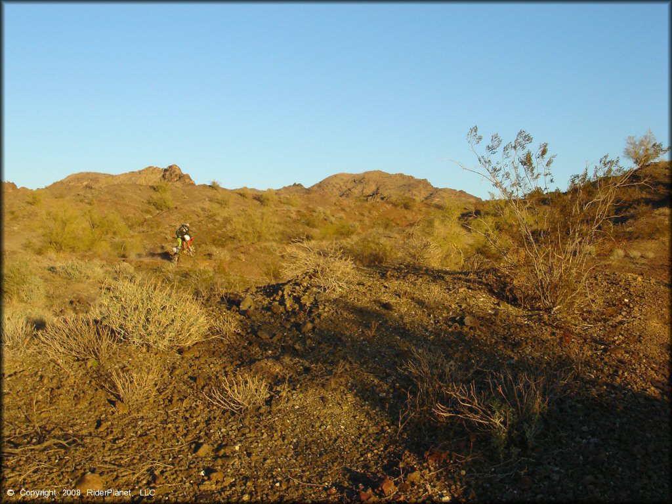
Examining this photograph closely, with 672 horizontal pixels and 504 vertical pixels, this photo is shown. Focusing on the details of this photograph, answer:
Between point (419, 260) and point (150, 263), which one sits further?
point (150, 263)

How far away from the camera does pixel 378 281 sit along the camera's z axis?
8.17m

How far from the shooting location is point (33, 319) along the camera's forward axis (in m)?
7.60

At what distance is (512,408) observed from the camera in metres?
4.02

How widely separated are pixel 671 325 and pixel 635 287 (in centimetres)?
138

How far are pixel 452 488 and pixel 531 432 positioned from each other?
35.2 inches

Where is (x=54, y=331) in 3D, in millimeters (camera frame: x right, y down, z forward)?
(-3667, 1031, 5941)

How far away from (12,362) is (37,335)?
954 millimetres

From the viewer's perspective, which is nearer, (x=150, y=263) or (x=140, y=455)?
(x=140, y=455)

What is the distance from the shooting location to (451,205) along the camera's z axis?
47.9 feet

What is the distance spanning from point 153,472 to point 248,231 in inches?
938

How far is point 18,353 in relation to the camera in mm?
5641

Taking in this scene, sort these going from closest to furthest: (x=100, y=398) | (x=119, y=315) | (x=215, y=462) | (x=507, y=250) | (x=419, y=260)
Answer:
(x=215, y=462) < (x=100, y=398) < (x=119, y=315) < (x=507, y=250) < (x=419, y=260)

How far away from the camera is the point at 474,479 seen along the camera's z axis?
3.62m

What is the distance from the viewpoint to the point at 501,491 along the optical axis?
136 inches

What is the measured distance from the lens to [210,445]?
4094 millimetres

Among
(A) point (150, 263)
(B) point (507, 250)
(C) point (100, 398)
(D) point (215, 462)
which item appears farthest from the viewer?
(A) point (150, 263)

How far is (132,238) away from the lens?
961 inches

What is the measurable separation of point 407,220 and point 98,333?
34.4 metres

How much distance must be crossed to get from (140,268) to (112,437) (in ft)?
45.7

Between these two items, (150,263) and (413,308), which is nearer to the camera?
(413,308)

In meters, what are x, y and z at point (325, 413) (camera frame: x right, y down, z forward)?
(-0.10, 1.65, 4.64)

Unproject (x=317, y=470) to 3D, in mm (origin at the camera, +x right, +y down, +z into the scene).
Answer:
(-157, 1839, 3828)
